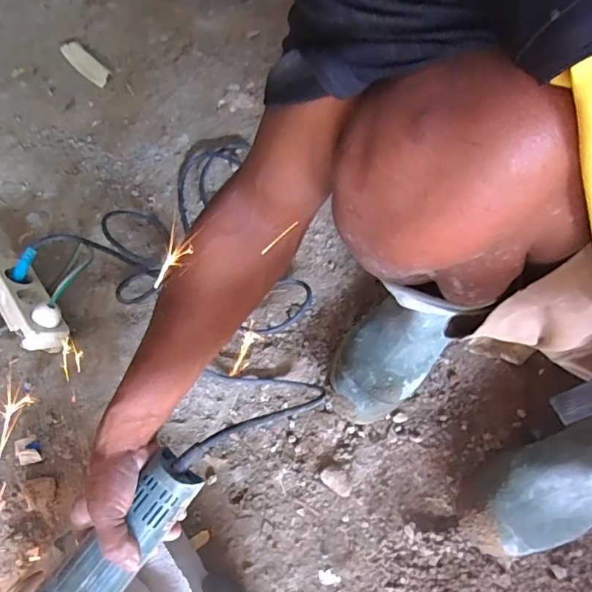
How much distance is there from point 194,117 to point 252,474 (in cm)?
57.3

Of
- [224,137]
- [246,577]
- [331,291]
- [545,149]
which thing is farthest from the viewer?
[224,137]

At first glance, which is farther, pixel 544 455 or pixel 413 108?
pixel 544 455

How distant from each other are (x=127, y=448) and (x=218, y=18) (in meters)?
0.80

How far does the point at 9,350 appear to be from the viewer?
0.60m

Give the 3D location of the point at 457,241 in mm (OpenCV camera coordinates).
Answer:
(68, -22, 213)

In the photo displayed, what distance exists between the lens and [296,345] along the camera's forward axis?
2.055 ft

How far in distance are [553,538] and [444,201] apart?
474mm

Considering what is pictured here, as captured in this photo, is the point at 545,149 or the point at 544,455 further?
the point at 544,455

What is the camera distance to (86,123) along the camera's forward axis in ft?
2.58

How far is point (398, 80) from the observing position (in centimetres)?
20.6

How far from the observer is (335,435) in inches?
22.76

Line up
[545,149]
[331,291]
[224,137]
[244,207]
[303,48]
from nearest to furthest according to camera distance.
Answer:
1. [545,149]
2. [303,48]
3. [244,207]
4. [331,291]
5. [224,137]

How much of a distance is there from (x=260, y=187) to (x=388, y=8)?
0.15 m

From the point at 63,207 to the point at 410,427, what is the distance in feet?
1.99

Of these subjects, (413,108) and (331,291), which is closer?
(413,108)

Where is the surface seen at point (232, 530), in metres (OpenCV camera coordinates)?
(-0.078, 0.286, 0.523)

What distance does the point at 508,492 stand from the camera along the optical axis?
0.51m

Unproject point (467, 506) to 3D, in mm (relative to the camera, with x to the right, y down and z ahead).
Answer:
(187, 236, 512)

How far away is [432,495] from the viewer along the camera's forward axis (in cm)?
55.2

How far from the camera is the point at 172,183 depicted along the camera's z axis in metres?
0.73

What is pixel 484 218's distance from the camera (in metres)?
0.20

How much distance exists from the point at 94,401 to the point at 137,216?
0.29 m
